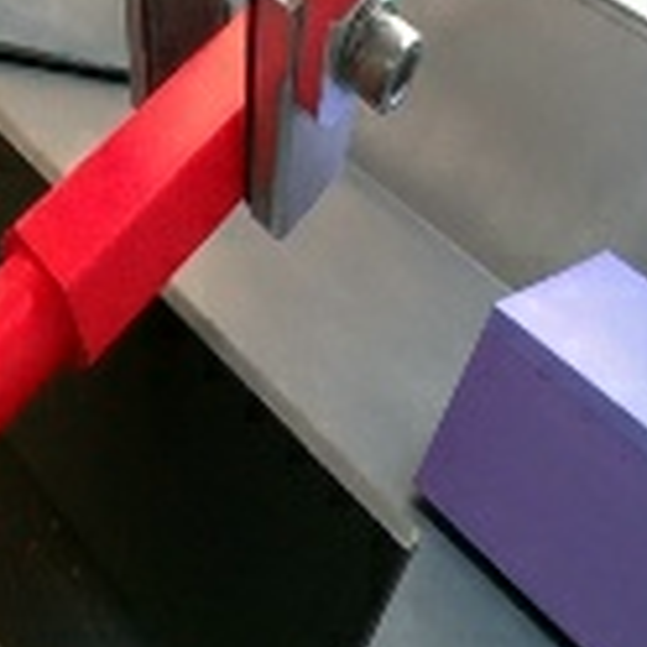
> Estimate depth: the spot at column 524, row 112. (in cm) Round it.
roughly 54 centimetres
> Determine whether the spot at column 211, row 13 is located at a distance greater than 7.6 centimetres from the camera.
yes
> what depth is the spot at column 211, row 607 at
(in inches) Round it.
roughly 6 inches
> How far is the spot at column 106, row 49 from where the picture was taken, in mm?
roughly 422 millimetres
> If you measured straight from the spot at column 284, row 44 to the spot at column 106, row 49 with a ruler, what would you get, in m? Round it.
roughly 0.34 metres
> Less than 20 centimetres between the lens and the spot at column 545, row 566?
no
